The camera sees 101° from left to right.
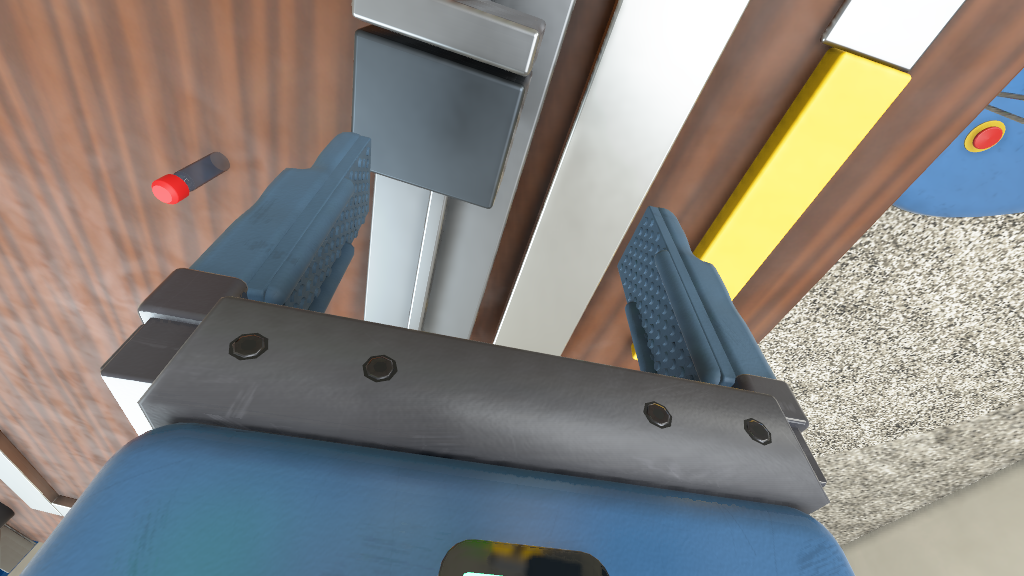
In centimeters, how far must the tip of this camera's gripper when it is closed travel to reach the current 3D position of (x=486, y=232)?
9.2

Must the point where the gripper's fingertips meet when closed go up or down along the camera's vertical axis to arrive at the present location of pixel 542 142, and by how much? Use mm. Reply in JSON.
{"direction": "up", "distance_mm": 49}

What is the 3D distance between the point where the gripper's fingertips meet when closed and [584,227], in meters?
0.099

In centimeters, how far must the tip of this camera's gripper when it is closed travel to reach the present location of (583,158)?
8.4

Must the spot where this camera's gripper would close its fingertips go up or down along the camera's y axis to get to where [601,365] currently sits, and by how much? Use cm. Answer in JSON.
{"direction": "down", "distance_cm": 4.2}

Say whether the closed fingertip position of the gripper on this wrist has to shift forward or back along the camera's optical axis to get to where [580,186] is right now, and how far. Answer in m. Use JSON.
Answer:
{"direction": "forward", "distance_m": 0.074}

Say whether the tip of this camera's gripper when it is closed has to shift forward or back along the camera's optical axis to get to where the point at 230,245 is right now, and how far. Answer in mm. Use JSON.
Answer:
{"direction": "back", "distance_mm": 66}

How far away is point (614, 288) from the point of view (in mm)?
280

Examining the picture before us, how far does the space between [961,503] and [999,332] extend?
0.873 m

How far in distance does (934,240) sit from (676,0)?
1.286 metres

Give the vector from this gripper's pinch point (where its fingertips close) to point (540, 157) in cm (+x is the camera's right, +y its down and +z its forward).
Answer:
(1.7, -4.3, 8.2)

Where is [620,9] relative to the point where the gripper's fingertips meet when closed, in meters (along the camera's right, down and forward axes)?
(0.047, -0.087, 0.025)

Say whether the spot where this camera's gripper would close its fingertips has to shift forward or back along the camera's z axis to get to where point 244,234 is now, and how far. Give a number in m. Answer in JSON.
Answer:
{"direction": "back", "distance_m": 0.063}

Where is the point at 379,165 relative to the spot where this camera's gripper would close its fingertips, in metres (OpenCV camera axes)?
(-0.051, -0.020, 0.018)

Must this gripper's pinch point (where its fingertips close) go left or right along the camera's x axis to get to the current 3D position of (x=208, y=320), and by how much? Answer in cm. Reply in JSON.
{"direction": "left", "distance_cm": 4.1}

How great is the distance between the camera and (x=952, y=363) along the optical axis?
1.248 m

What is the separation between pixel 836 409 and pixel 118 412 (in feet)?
5.979

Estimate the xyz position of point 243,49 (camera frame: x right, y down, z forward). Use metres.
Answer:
(-0.138, -0.123, 0.218)

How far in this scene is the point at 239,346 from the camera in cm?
5.8

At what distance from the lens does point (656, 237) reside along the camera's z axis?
13.6cm
